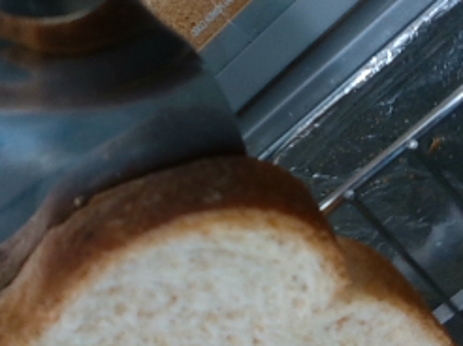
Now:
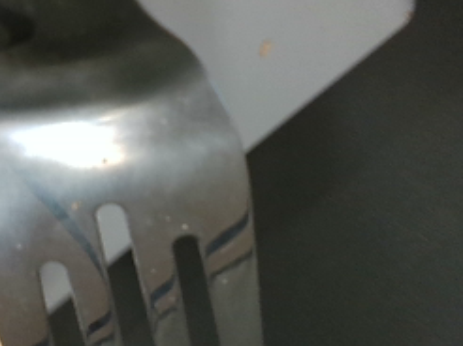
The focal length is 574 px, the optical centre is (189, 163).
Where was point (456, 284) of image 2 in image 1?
out of view
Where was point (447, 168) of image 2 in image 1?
out of view
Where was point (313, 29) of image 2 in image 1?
out of view
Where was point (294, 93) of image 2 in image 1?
out of view
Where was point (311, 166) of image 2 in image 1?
out of view
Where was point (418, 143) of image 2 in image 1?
out of view
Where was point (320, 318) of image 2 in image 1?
out of view
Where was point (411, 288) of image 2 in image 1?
out of view
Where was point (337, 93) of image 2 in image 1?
out of view
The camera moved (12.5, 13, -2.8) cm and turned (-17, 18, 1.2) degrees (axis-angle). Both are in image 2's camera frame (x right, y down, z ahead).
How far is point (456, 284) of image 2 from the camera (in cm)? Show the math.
In image 1: out of view, so can't triangulate
Depth by eye: about 31.7 cm
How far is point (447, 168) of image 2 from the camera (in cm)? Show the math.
In image 1: out of view, so can't triangulate
Depth by eye: about 35.2 cm
